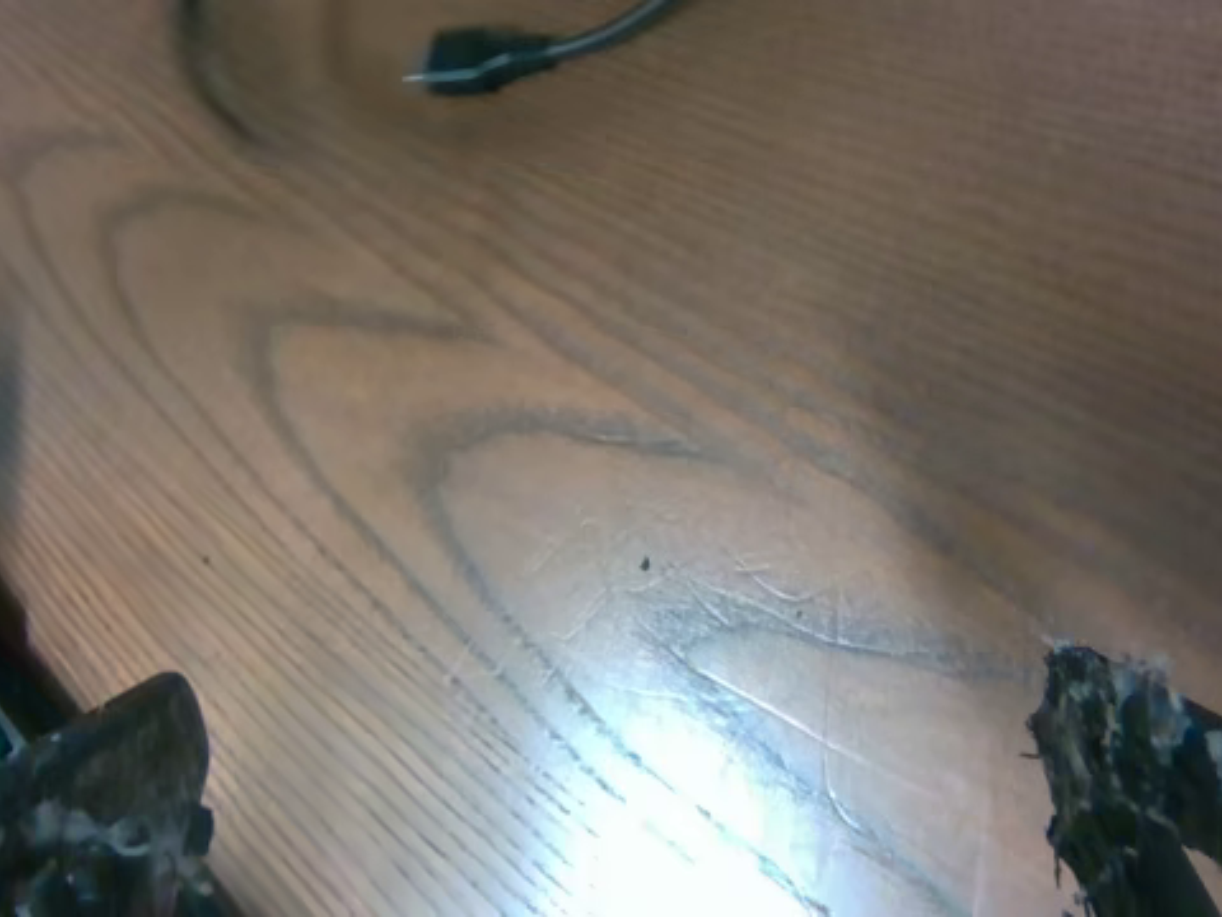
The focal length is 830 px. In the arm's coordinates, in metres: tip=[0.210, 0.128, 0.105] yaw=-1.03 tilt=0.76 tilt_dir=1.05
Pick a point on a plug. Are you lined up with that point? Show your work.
Plug: at (479, 59)
Going straight down, the gripper lands at: (801, 698)
Error right in the image ≈ -0.094 m
Error up in the image ≈ 0.199 m
Image right, in the arm's axes = (cos(yaw), sin(yaw)) = (cos(-1.03), sin(-1.03)) = (0.515, -0.857)
Image up, in the arm's axes = (-sin(yaw), cos(yaw)) = (0.857, 0.515)
Move = error right · image right + error up · image up = -0.094 · (0.515, -0.857) + 0.199 · (0.857, 0.515) = (0.122, 0.183) m
Goal = tip + move = (0.210, 0.128) + (0.122, 0.183) = (0.332, 0.311) m
Length of the move = √(0.122² + 0.183²) = 0.220 m
Lined up (within 0.02 m)? 0.220 ≥ 0.02, so no
